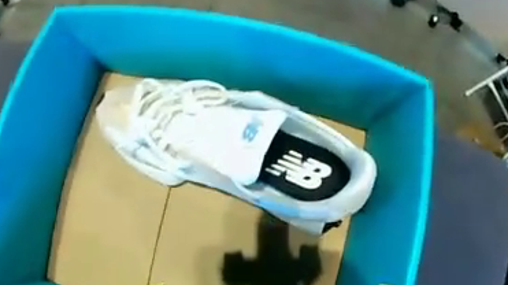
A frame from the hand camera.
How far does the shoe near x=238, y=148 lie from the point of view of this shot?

209 mm

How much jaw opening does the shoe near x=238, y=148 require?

82 mm

